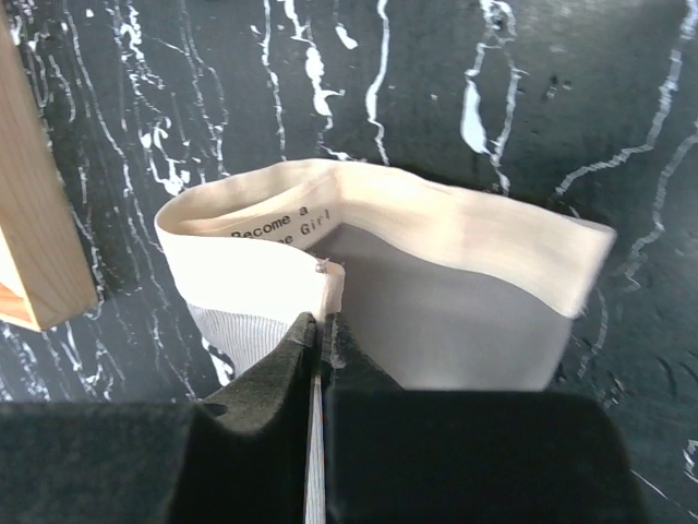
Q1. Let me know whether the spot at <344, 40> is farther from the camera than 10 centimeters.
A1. yes

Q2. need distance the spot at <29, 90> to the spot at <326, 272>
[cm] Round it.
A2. Just about 29 centimeters.

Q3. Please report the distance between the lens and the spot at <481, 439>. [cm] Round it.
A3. The spot at <481, 439> sits about 3 centimeters away.

